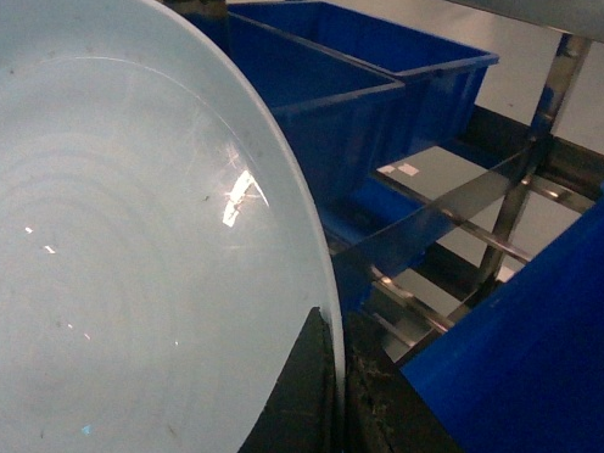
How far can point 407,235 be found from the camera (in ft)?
2.23

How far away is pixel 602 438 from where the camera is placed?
0.45m

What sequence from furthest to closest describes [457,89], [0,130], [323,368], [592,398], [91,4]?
1. [457,89]
2. [592,398]
3. [0,130]
4. [91,4]
5. [323,368]

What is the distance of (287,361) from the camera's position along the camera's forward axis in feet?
0.27

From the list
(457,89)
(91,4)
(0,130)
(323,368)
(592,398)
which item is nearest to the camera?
(323,368)

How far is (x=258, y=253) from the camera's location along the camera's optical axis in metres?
0.11

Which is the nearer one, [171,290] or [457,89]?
[171,290]

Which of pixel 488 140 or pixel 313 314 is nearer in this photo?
pixel 313 314

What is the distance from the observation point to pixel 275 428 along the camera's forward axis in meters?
0.07

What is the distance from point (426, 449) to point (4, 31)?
5.40 inches

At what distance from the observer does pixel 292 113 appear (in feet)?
1.80

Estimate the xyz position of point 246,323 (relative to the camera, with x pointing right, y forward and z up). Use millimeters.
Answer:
(-13, 111, -22)

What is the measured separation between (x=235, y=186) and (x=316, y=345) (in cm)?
4.4

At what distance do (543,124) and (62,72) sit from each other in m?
0.96

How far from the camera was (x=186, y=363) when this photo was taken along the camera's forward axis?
11.7 centimetres

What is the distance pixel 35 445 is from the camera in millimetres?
127

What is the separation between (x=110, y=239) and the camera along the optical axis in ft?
0.41

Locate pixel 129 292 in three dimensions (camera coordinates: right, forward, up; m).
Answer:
(-0.044, 0.123, -0.017)

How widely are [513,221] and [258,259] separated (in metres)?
0.97

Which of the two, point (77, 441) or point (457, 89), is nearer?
point (77, 441)

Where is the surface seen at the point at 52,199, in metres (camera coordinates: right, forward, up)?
(-0.068, 0.131, 0.007)

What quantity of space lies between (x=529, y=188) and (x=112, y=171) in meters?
0.99

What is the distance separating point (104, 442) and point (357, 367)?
7.7cm
